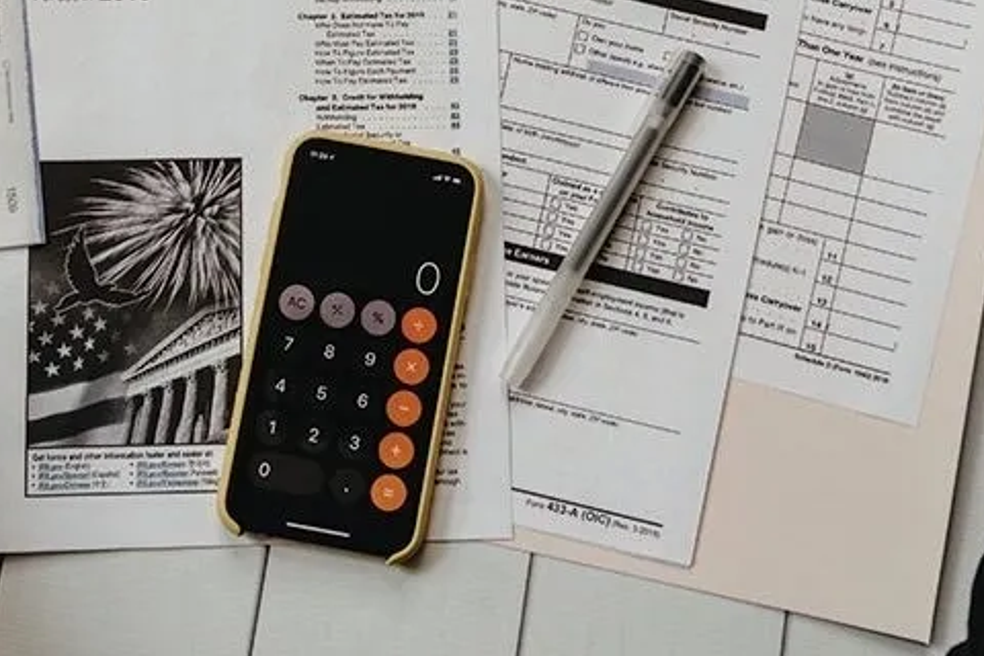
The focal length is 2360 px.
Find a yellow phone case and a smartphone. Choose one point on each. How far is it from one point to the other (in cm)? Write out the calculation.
Yellow phone case: pixel (445, 359), depth: about 84.2 cm
Smartphone: pixel (353, 347), depth: about 84.1 cm
Difference across the image: about 3.3 cm
Depth difference = 84.2 - 84.1 = 0.1 cm
Straight-line distance = sqrt(difference across the image^2 + depth difference^2) = sqrt(3.3^2 + 0.1^2) = 3.3 cm
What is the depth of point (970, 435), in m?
0.85
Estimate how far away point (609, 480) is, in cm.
84.7
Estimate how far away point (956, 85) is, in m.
0.87
